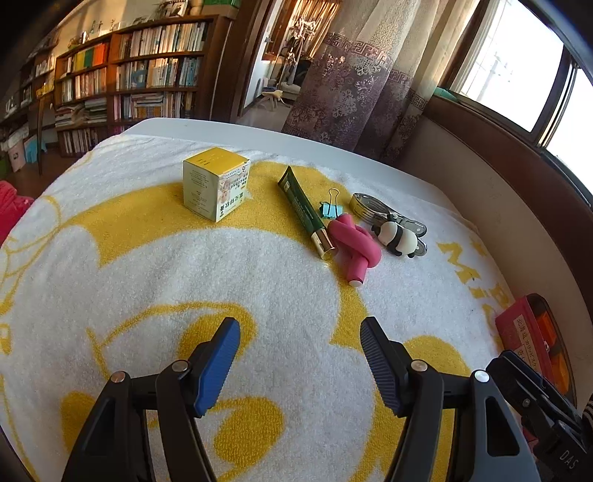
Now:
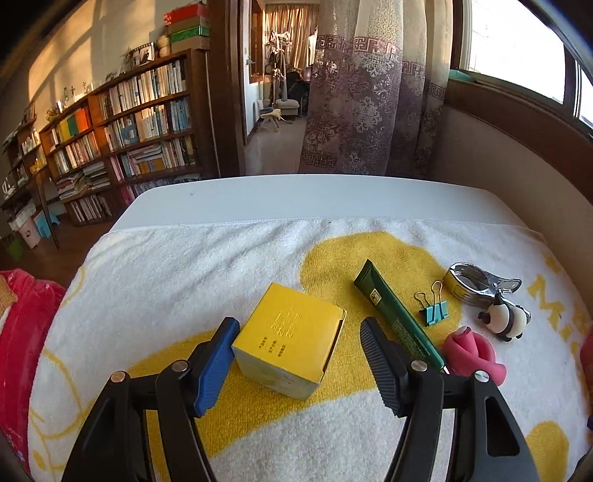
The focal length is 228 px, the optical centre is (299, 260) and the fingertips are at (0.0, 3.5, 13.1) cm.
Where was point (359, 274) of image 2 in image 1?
[282, 177]
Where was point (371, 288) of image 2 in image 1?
[285, 182]
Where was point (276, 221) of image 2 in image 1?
[240, 148]
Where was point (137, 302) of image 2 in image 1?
[130, 169]
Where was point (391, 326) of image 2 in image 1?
[292, 204]
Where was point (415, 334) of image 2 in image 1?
[305, 206]
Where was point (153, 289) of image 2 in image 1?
[144, 164]
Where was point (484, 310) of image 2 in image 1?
[377, 225]
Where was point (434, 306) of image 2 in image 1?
[330, 205]
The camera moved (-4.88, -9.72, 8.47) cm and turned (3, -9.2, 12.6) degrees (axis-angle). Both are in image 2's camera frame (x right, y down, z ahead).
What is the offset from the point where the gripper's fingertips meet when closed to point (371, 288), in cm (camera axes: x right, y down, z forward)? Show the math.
Match in image 1: (285, 182)
Lens distortion: too large to triangulate
Depth by eye ~ 17.2 cm
Right of the camera ~ 5.7 cm
Down from the camera ~ 2.2 cm
From the fingertips = (right, down, depth) - fingertips = (5.7, 2.2, 17.2) - (0.0, 3.5, 13.1) = (5.7, -1.3, 4.1) cm
Between the fingers? no
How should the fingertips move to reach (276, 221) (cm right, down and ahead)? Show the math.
Match in image 1: (240, 148)
Lens distortion: too large to triangulate
Depth by eye ~ 25.7 cm
Right of the camera = (x - centre x) * depth / focal length = (276 - 299) * 25.7 / 228 = -2.6 cm
Down from the camera = (y - centre y) * depth / focal length = (221 - 260) * 25.7 / 228 = -4.4 cm
From the fingertips = (right, down, depth) - fingertips = (-2.6, -4.4, 25.7) - (0.0, 3.5, 13.1) = (-2.6, -7.9, 12.6) cm
Between the fingers? no
